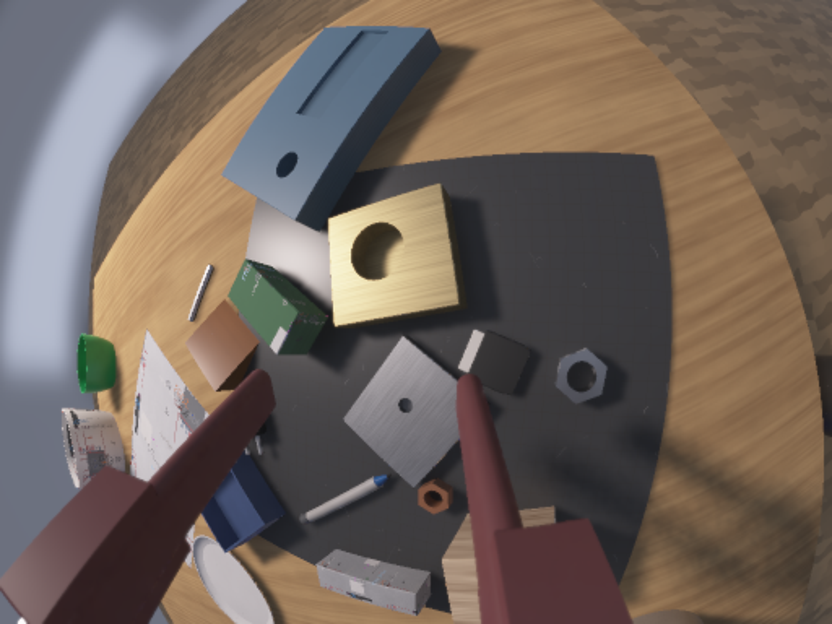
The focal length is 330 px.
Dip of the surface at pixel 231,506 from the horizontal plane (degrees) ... 1
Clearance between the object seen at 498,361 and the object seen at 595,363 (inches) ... 0.7
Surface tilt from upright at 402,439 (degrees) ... 90
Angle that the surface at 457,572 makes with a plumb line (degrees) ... 90
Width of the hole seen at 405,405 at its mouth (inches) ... 0.4
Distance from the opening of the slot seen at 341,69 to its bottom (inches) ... 0.2
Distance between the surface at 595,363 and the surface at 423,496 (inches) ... 5.0
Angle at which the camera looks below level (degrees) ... 67
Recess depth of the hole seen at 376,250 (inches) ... 0.7
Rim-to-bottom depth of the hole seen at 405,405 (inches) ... 0.2
